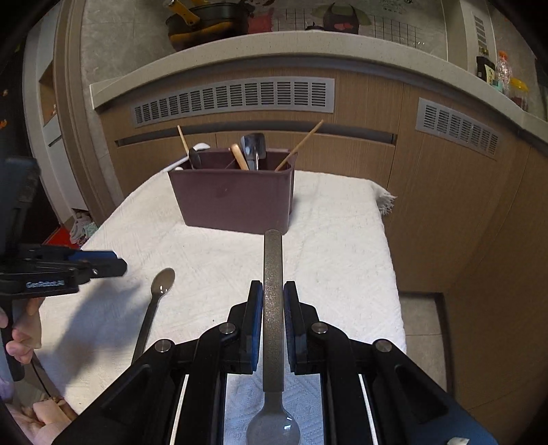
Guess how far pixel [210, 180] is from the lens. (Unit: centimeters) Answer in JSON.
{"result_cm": 27.1}
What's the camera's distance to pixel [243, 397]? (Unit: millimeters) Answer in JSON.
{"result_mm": 147}
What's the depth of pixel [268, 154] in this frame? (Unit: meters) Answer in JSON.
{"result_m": 0.310}
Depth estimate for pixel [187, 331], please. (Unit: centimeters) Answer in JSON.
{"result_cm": 19.9}
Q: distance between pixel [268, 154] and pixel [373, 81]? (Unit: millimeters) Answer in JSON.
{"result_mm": 293}
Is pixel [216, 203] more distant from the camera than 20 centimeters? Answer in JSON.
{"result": true}
